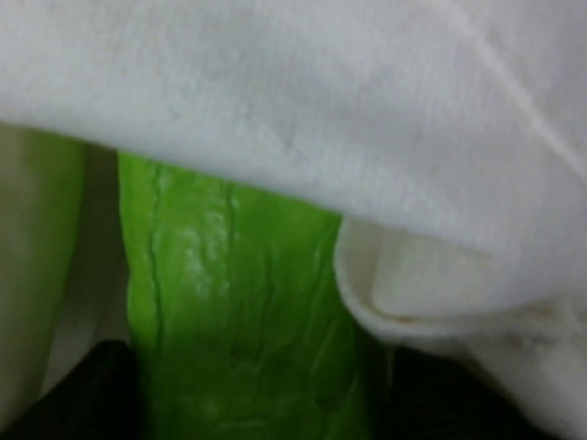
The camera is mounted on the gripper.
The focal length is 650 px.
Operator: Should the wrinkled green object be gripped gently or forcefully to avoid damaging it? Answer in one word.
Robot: Gently
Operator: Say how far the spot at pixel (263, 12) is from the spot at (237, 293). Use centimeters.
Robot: 4.0
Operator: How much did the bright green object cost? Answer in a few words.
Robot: Can't tell from the photo
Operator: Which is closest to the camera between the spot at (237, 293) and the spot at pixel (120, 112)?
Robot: spot at pixel (120, 112)
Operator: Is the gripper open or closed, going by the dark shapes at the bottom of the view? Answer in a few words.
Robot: Open, with the dark tips apart
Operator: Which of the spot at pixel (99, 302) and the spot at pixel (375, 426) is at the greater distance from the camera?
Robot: spot at pixel (99, 302)
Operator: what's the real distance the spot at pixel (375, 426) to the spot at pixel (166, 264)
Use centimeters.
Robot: 3.7
